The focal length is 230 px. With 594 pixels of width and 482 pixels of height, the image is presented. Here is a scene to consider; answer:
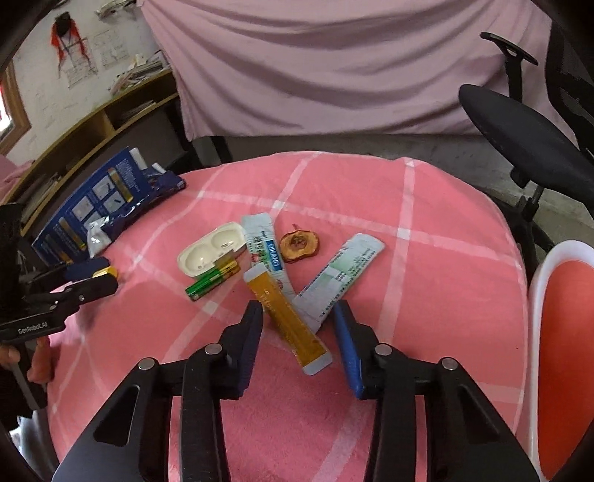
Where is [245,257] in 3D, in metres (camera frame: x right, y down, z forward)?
(-0.037, 0.007, 0.165)

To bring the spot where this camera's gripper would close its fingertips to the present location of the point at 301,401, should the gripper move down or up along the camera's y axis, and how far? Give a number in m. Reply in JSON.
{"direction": "down", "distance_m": 0.035}

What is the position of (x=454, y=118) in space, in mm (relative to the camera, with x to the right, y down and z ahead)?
(586, -476, 583)

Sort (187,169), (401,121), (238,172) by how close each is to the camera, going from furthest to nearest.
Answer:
(187,169), (401,121), (238,172)

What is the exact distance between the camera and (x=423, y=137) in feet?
2.548

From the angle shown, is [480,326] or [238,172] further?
[238,172]

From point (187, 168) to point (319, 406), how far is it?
1523mm

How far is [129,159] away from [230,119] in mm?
855

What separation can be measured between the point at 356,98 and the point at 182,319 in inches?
34.78

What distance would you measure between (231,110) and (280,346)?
1066mm

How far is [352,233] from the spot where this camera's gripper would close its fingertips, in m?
0.068

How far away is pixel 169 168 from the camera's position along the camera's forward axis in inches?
47.04

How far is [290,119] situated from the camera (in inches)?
33.61

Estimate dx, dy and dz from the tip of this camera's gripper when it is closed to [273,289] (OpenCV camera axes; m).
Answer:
(-0.014, -0.011, 0.005)

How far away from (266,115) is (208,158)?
0.626m

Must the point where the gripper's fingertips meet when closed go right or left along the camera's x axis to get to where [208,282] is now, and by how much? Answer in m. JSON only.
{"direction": "left", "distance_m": 0.061}

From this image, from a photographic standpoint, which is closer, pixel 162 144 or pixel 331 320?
pixel 331 320

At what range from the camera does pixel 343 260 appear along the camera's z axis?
0.456 feet

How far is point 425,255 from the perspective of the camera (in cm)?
13.4

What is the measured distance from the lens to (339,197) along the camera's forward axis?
185 millimetres

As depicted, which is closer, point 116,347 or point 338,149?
point 116,347

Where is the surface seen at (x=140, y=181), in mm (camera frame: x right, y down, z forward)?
(-207, -88, 244)

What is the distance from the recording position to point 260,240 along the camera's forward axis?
0.164m

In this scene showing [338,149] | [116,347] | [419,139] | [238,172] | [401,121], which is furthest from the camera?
[338,149]

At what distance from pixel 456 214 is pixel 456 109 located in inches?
30.17

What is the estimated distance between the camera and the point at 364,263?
0.136 m

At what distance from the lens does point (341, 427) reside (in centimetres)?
7.6
